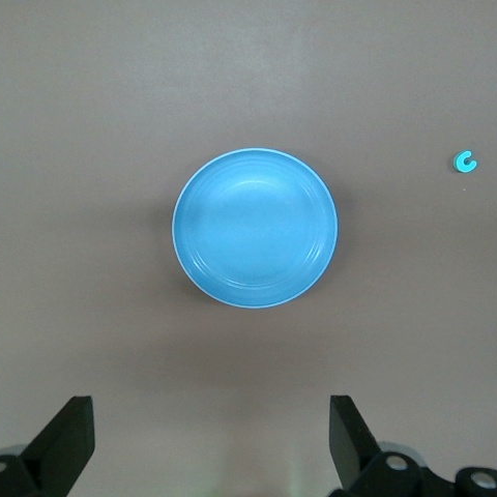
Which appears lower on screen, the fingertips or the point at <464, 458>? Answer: the point at <464, 458>
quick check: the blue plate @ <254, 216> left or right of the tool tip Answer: right
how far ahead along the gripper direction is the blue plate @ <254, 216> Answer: 0.339 meters
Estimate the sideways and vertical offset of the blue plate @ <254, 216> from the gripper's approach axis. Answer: right by 0.029 meters and up by 0.077 meters
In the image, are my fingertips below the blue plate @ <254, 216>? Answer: yes
